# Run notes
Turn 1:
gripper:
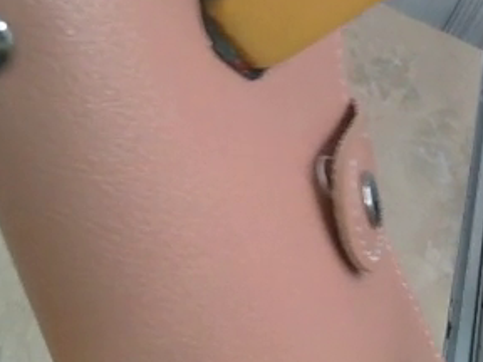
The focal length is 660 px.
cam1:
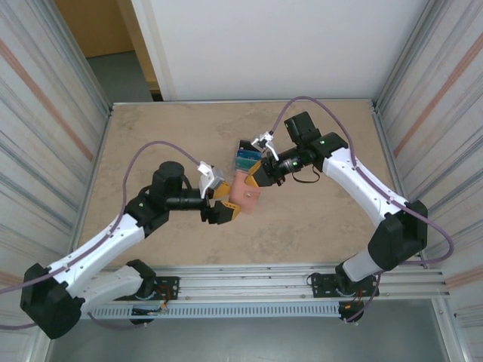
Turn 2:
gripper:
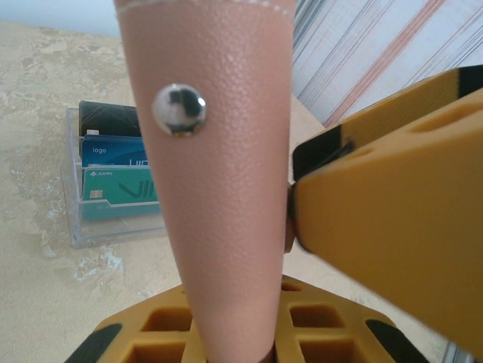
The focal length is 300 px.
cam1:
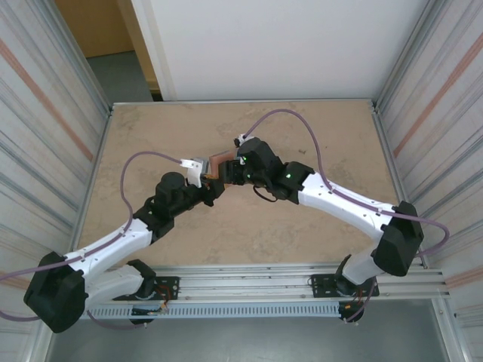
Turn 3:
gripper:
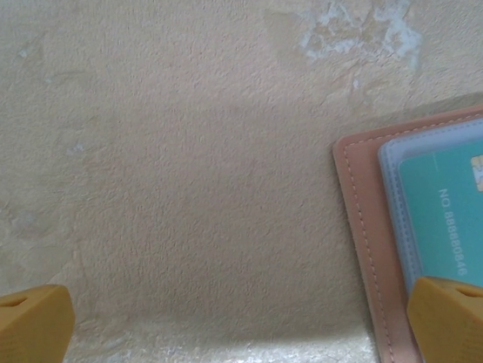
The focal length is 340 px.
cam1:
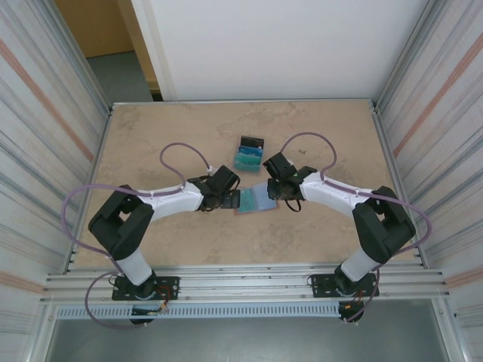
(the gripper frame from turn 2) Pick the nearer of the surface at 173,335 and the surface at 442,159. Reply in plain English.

Depth-wise, of the surface at 173,335 and the surface at 442,159, the nearer is the surface at 442,159.

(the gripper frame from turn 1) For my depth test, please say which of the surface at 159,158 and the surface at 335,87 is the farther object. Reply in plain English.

Of the pair the surface at 159,158 and the surface at 335,87, the one farther out is the surface at 335,87.

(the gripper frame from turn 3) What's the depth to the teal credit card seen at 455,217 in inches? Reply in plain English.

The camera sees the teal credit card seen at 455,217 at a depth of 4.2 in.

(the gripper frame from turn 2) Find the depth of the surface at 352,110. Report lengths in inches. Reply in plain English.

The surface at 352,110 is at a depth of 28.5 in.

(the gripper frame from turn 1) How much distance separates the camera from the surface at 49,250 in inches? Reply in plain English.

The photo places the surface at 49,250 at a depth of 2.8 in.

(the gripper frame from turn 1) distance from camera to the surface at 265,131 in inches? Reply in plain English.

The distance from the camera to the surface at 265,131 is 3.4 in.

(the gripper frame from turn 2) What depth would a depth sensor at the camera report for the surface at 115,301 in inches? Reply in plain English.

The surface at 115,301 appears at a camera distance of 9.9 in.

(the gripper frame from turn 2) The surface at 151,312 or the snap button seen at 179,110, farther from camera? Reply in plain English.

Between the snap button seen at 179,110 and the surface at 151,312, the one that lies farther from the camera is the surface at 151,312.

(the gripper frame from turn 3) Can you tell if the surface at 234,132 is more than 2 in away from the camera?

yes

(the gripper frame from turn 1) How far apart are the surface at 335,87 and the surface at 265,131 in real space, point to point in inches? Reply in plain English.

A string stretched from the surface at 335,87 to the surface at 265,131 would measure 1.3 in.

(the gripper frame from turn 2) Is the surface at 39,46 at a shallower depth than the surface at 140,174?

no

